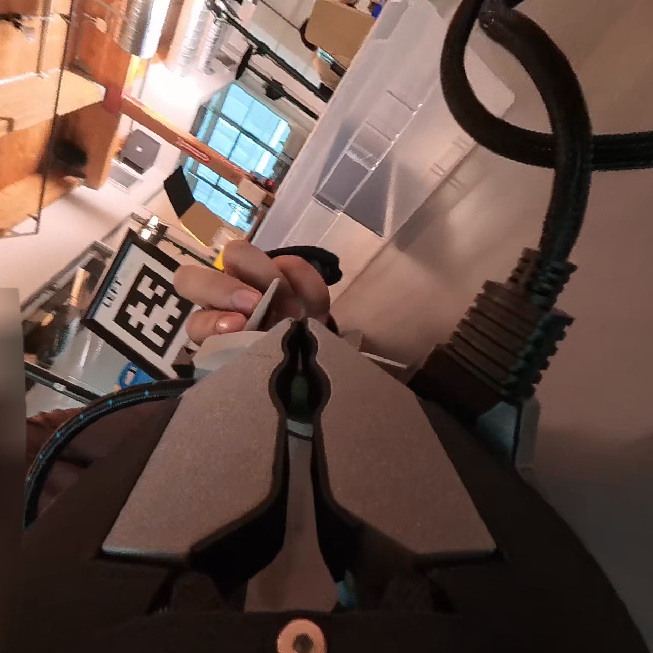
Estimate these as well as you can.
Q: For this image, is the point at [121, 418] less than 1000mm away from the camera?
A: yes
Q: The point at [307, 359] vs the point at [514, 483]: is the first one nearer the camera?
A: no
Q: Please compare the point at [431, 153] and the point at [495, 410] and say which is nearer to the camera.
A: The point at [495, 410].
